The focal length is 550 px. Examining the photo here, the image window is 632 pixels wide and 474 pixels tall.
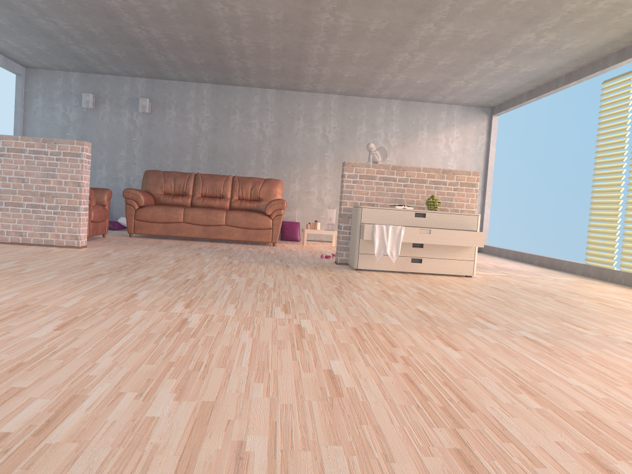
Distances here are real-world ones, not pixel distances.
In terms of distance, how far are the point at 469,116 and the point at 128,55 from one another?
18.1ft

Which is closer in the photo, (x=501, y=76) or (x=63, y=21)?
(x=63, y=21)

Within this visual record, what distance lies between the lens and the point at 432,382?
72.6 inches

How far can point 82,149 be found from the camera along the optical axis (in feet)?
17.6

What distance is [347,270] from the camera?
16.8ft

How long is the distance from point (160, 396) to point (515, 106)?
8082mm

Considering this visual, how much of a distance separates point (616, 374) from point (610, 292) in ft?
10.0

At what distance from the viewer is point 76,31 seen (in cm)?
654

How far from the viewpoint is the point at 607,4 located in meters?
4.67

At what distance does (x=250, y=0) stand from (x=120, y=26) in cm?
194

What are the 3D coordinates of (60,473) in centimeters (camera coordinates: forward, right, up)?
(109, -51, -47)

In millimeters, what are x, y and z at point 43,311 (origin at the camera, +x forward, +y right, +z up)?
(2502, -1246, -343)

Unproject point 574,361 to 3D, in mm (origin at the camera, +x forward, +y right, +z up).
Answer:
(2276, 1076, -517)

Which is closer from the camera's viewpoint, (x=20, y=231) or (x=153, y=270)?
(x=153, y=270)

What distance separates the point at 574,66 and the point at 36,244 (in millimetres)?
6331

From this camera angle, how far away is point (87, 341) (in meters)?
2.06

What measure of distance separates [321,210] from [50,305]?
6.75 meters

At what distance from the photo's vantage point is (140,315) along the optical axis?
258 cm

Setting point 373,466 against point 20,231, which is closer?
point 373,466

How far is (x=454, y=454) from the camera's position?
1.30 m

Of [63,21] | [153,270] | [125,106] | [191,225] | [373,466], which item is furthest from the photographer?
[125,106]

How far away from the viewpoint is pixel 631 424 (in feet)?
5.18

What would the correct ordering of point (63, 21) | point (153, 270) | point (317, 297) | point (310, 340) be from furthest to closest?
point (63, 21) > point (153, 270) > point (317, 297) > point (310, 340)
